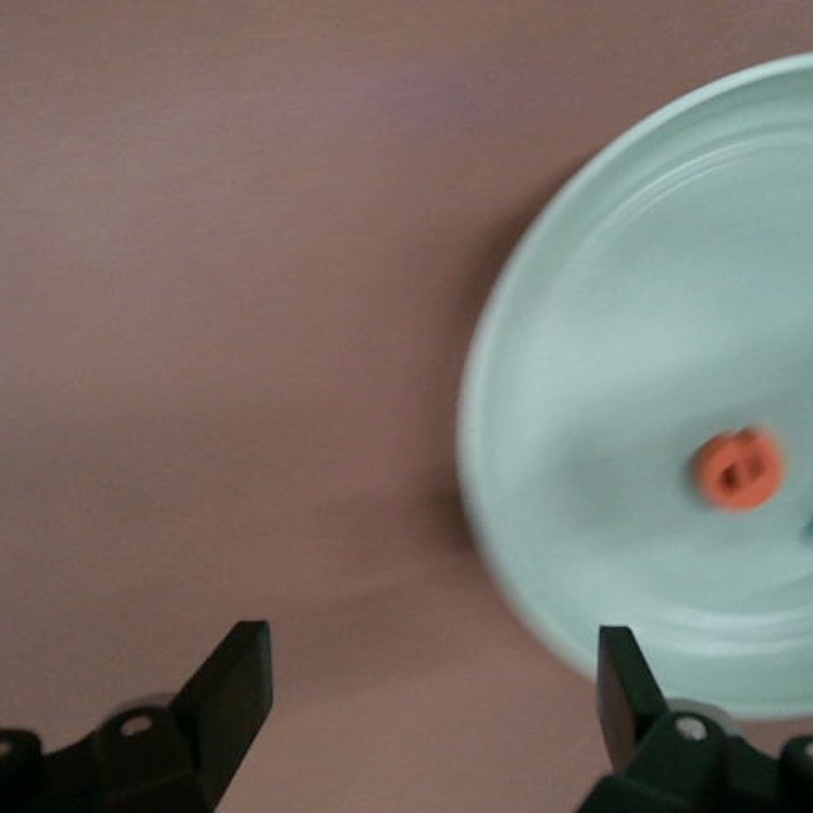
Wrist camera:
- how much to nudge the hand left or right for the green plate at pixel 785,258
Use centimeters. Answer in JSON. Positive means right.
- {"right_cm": 10.1}
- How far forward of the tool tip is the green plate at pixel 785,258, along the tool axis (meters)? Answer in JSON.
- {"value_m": 0.041}
